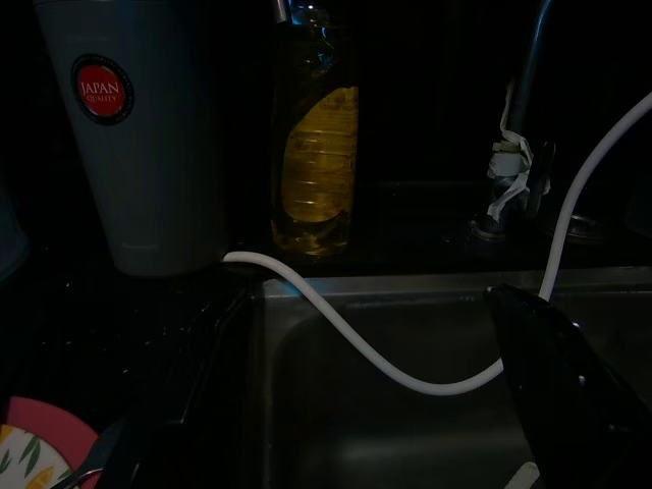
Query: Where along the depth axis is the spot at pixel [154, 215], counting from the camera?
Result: 13.5 inches.
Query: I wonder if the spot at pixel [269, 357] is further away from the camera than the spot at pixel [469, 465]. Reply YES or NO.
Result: NO.
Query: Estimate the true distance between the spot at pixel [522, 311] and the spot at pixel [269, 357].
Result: 10.7 inches.
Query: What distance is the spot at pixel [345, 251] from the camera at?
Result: 17.3 inches.
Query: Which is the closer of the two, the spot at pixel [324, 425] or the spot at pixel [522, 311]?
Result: The spot at pixel [522, 311].
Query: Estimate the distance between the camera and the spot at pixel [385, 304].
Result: 16.1 inches.
